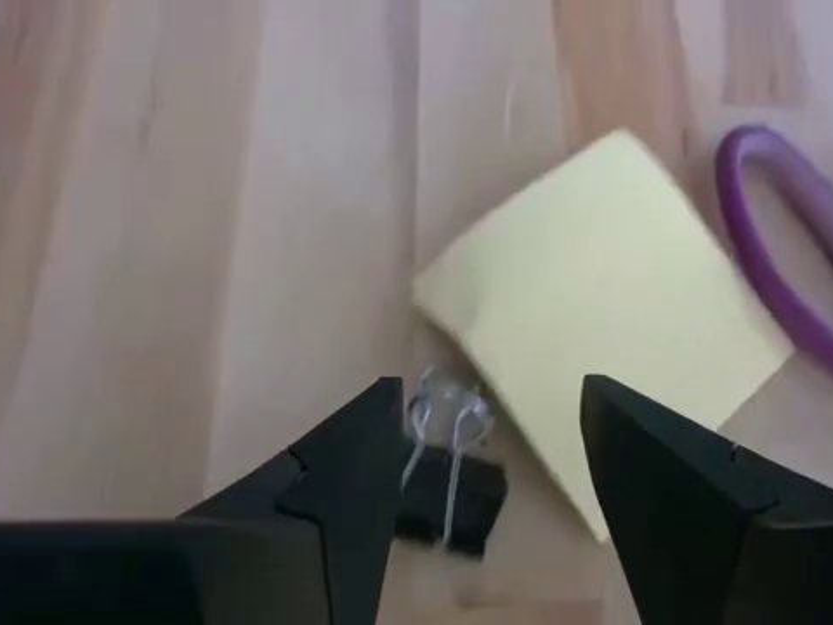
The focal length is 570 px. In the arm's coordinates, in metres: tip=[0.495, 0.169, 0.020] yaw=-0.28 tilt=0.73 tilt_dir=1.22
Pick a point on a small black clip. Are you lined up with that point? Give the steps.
Small black clip: at (452, 492)
Going straight down, the gripper lands at: (487, 431)
Error right in the image ≈ -0.009 m
Error up in the image ≈ -0.014 m
Image right, in the arm's axes = (cos(yaw), sin(yaw)) = (cos(-0.28), sin(-0.28)) = (0.961, -0.276)
Image up, in the arm's axes = (-sin(yaw), cos(yaw)) = (0.276, 0.961)
Move = error right · image right + error up · image up = -0.009 · (0.961, -0.276) + (-0.014) · (0.276, 0.961) = (-0.013, -0.011) m
Goal = tip + move = (0.495, 0.169) + (-0.013, -0.011) = (0.482, 0.158) m
Distance to move = √((-0.013)² + (-0.011)²) = 0.017 m
Lined up (within 0.02 m)? 0.017 < 0.02, so yes
